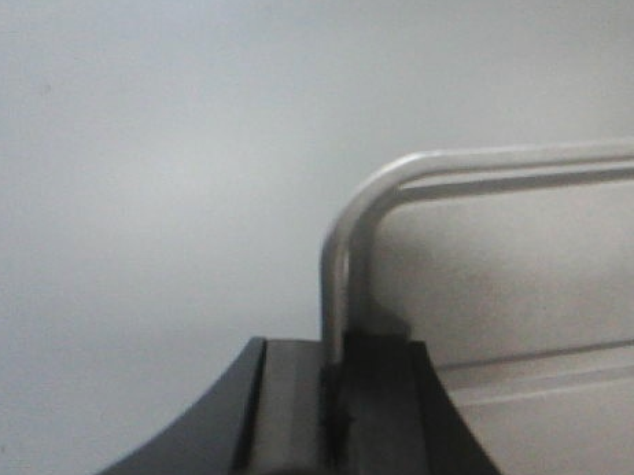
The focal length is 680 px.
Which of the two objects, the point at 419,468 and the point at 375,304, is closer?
the point at 419,468

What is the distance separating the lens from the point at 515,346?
0.13 metres

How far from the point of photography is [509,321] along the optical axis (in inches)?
5.18

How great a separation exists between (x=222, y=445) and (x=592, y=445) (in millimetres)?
92

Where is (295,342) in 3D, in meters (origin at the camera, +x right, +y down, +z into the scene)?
(-0.004, 0.018, 0.118)

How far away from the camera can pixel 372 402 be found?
99 mm

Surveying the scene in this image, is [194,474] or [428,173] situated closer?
[194,474]

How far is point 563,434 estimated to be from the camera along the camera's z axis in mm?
140

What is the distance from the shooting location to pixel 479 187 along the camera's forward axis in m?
0.12

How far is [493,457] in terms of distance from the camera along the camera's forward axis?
0.14 m

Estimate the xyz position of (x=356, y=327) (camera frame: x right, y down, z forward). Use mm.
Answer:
(7, 16, 123)

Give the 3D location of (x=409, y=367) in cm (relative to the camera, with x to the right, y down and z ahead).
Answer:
(1.5, 2.1, 11.1)

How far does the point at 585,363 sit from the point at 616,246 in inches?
0.97

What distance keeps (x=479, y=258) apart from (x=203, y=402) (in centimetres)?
5.7

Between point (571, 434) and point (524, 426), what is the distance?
0.035 feet

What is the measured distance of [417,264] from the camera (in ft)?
0.40

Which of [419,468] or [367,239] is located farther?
[367,239]

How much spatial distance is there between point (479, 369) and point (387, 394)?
3.9 centimetres

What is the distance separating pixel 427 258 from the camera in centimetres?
12.3

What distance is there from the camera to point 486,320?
0.427 feet

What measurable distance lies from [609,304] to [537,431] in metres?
0.03
